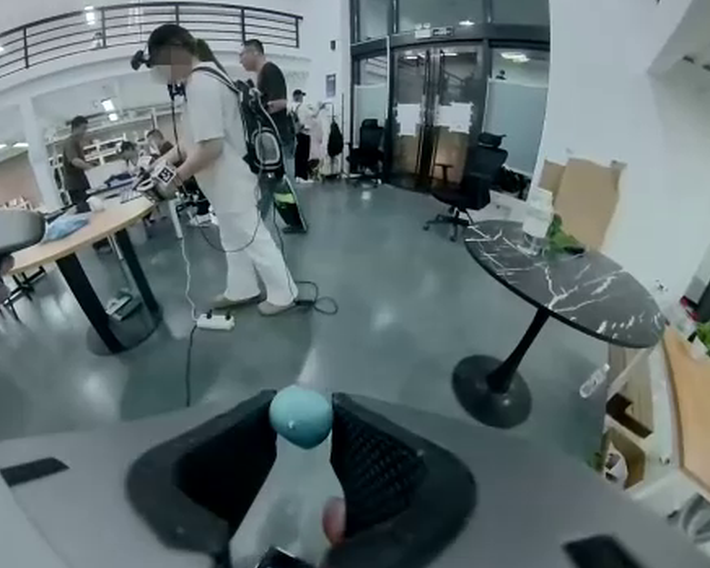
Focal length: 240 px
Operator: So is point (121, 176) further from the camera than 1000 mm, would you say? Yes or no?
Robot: yes
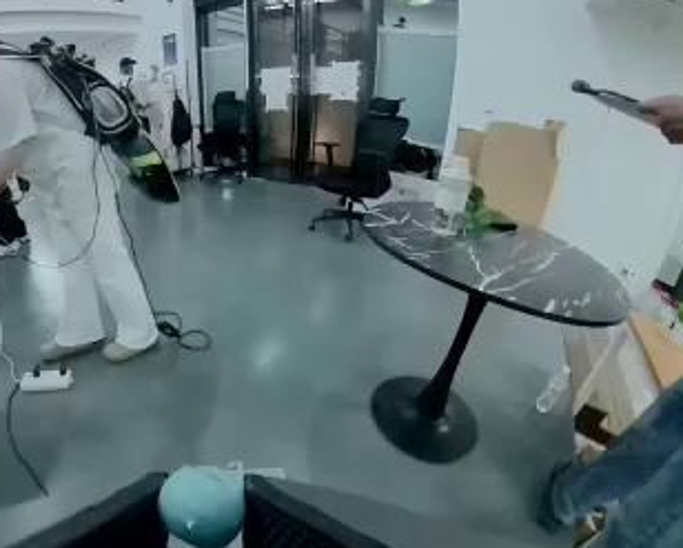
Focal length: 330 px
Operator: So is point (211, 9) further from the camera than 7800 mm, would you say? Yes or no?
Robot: no
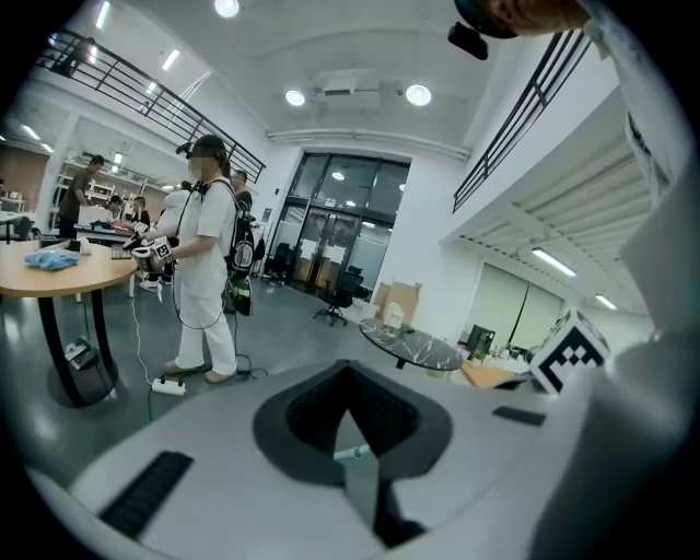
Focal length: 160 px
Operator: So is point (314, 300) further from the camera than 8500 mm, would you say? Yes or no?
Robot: no
